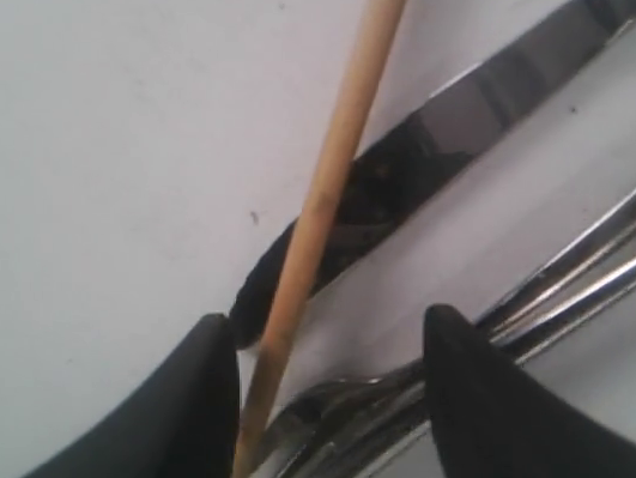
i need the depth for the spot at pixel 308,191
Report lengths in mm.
127
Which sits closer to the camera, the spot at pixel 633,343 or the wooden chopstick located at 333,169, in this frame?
wooden chopstick located at 333,169
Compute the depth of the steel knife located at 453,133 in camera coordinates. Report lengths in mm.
121
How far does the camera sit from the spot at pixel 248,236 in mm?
132
